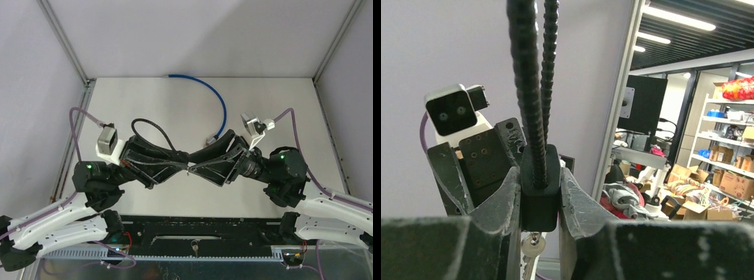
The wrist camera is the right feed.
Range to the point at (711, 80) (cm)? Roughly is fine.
470 centimeters
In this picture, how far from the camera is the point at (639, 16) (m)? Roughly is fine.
0.78 meters
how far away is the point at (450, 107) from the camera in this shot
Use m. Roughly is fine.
0.24 meters
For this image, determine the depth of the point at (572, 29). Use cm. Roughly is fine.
77 centimeters
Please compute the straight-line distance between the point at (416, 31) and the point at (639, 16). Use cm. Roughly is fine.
64 centimeters
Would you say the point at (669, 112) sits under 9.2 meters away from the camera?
yes
